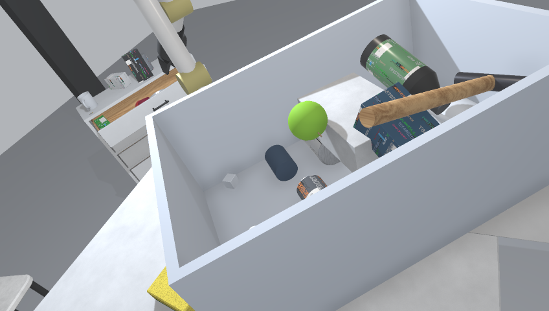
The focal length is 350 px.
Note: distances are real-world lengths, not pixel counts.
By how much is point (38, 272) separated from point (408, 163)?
8.448 feet

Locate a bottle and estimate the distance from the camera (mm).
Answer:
(399, 68), 542 mm

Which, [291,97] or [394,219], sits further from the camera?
[291,97]

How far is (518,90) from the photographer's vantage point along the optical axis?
390mm

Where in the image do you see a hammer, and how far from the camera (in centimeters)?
(436, 97), 46.7 centimeters

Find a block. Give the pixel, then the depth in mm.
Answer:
(230, 181), 746 mm

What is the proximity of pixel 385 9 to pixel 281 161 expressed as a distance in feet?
1.239

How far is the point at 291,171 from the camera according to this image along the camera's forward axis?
712 mm

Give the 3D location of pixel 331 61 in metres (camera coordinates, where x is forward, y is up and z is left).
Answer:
(0.729, 0.199, -0.119)

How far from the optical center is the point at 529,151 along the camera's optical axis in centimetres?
46.2

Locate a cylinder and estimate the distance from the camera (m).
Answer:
[281,162], 0.695 m

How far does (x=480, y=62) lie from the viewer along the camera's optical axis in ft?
2.054

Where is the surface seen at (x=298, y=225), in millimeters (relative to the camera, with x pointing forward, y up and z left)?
(373, -76, -26)

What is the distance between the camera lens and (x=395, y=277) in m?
0.506

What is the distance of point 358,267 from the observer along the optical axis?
460 millimetres

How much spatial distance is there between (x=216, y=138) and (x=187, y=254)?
34.8 cm

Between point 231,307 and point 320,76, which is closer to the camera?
point 231,307

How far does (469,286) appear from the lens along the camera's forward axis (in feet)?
1.526

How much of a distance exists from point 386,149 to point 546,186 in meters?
0.262

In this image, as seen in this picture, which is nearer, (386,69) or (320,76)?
(386,69)

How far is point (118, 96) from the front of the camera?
2.072 metres
